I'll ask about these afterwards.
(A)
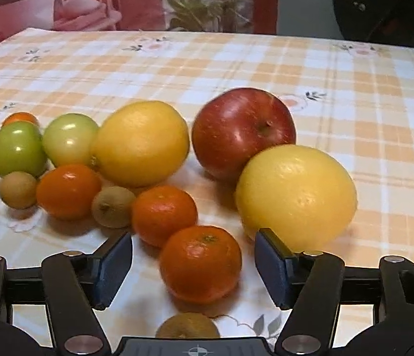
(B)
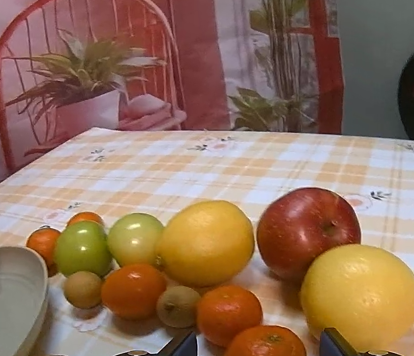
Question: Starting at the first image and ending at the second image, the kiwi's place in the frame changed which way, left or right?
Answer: right

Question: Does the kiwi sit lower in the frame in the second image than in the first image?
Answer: yes

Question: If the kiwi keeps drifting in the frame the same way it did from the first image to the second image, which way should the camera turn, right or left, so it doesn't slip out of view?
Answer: right

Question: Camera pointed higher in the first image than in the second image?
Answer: no

